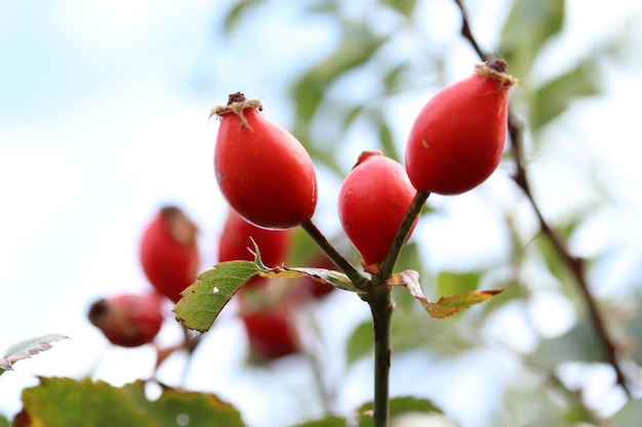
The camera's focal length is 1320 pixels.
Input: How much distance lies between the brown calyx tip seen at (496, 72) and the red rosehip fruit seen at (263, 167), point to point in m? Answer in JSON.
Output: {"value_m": 0.03}
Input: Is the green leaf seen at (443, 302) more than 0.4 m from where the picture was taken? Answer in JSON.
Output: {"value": false}
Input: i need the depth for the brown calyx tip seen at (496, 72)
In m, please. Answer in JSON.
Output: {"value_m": 0.18}
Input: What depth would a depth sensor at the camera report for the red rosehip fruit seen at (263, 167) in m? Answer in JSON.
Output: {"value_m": 0.18}
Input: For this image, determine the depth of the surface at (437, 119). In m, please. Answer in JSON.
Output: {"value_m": 0.18}
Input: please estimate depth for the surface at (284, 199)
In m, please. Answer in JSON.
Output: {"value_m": 0.18}
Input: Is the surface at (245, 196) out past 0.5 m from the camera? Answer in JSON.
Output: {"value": false}
